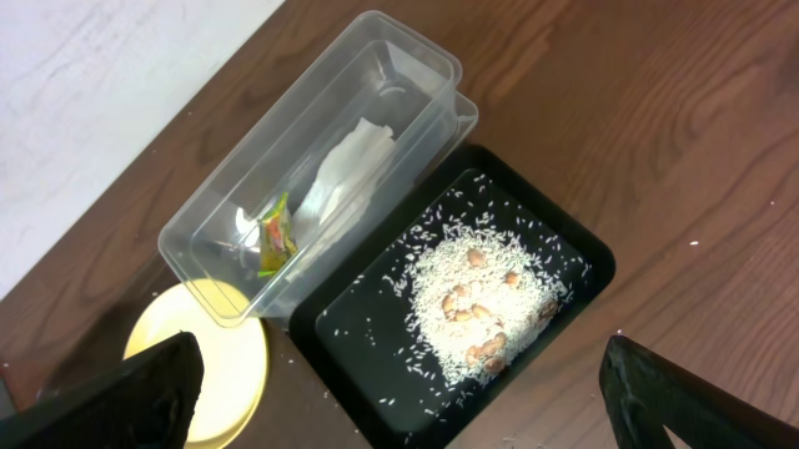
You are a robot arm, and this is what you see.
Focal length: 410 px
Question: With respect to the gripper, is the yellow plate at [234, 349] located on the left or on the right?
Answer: Left

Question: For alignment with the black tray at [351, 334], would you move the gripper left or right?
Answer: Left

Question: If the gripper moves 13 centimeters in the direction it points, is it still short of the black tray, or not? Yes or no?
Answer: Yes

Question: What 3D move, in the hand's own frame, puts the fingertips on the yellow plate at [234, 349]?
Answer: Left: 18.1 centimeters, down: 24.2 centimeters, forward: 27.4 centimeters

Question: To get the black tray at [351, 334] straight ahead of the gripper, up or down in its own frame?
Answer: Down

